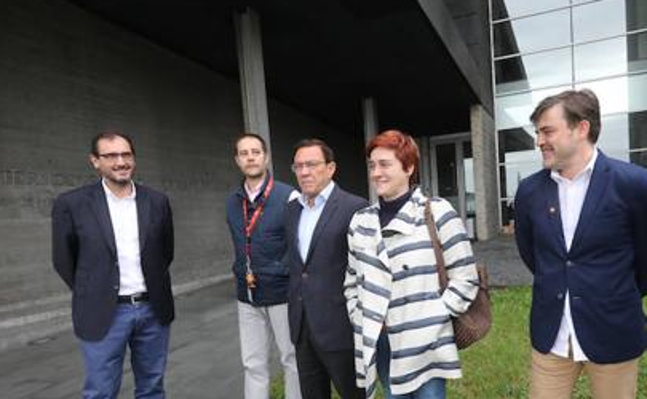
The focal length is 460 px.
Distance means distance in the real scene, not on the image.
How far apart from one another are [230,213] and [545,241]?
2.08 m

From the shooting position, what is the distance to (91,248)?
2.80 m

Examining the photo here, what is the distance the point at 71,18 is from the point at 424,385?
7.10 metres

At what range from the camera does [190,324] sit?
648 centimetres

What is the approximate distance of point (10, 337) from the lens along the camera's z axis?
19.5 feet

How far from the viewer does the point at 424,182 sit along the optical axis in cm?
1698

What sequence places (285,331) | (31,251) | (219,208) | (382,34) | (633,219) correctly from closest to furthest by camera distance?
(633,219)
(285,331)
(31,251)
(382,34)
(219,208)

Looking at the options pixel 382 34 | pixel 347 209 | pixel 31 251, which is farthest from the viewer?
pixel 382 34

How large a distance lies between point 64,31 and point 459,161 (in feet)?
42.7

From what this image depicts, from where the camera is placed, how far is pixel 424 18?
706cm

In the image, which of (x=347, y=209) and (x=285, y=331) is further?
(x=285, y=331)

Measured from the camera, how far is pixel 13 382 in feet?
15.5

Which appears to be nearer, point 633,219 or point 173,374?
point 633,219

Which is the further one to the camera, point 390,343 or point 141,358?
point 141,358

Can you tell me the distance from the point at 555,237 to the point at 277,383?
301 centimetres

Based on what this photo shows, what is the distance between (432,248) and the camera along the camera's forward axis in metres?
2.00

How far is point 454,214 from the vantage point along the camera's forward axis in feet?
6.86

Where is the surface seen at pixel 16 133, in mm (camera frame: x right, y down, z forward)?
(-3665, -784, 6271)

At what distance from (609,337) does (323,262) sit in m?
1.44

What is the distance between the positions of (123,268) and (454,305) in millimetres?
1970

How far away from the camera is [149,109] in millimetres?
8219

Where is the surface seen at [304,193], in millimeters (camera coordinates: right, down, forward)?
(-93, -28, 2716)

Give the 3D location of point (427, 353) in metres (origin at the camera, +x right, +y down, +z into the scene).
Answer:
(0.46, 0.68, 1.93)
